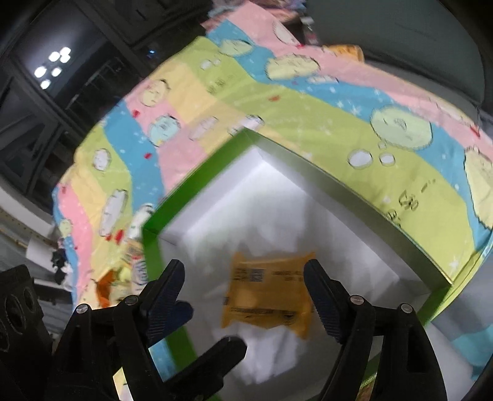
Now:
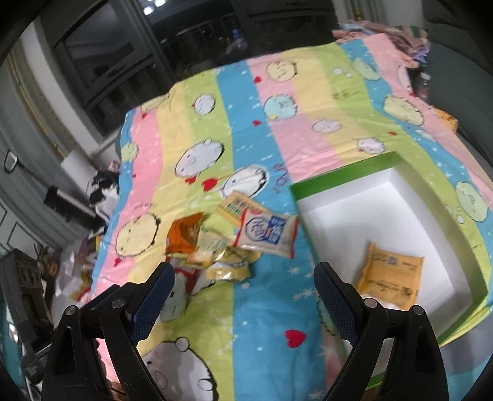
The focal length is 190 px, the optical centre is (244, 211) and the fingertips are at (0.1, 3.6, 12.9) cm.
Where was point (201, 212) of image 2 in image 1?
[112, 269]
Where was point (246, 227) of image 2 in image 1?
[133, 273]
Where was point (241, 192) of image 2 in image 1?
[131, 238]
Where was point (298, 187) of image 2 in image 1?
[153, 219]
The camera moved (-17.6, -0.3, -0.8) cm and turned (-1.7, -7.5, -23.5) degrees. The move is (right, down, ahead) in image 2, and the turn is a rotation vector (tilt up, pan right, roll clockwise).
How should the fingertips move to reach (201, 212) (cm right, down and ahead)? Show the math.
Same point in image 1: (112, 269)
Lens distortion: too large to triangulate
Estimated depth ≈ 36.2 cm
Right of the camera ≈ -8.3 cm
Down from the camera ≈ 0.4 cm
Offset = (right, down, depth) - fingertips = (-8.3, 0.4, 36.2) - (0.1, 3.6, 12.9) = (-8.4, -3.2, 23.3) cm
Would closing now pinch that exact spot? no
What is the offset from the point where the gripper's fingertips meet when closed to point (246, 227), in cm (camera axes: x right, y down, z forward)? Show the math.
Same point in image 1: (133, 273)
Lens distortion: too large to triangulate
Estimated depth ≈ 29.8 cm
Right of the camera = (x - centre x) · depth / focal length = (246 - 244) · 29.8 / 190 = 0.3 cm
Down from the camera = (y - centre y) · depth / focal length = (227 - 211) · 29.8 / 190 = 2.5 cm
Offset = (right, down, depth) - fingertips = (0.3, 2.5, 29.8) - (0.1, 3.6, 12.9) = (0.2, -1.1, 16.9) cm
Would closing now pinch that exact spot? no
